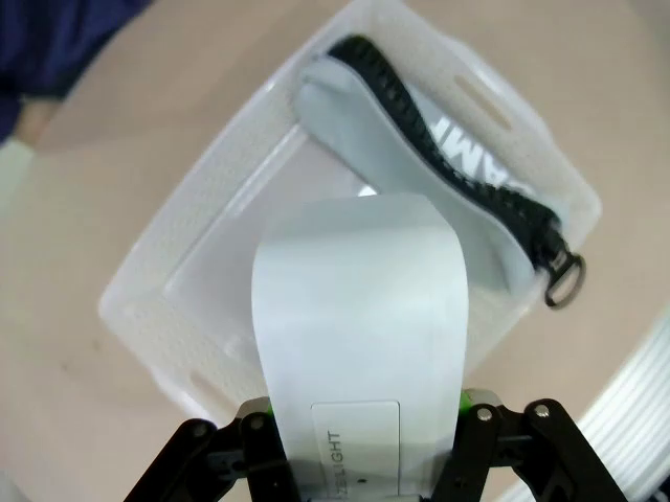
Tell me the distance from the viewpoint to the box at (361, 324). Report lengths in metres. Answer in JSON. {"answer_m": 0.08}
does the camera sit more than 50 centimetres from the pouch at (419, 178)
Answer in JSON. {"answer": false}
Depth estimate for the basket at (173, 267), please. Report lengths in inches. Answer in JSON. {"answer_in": 12}
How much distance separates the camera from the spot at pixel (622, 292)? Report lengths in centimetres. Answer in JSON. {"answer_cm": 29}
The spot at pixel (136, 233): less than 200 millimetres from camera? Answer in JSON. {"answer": false}
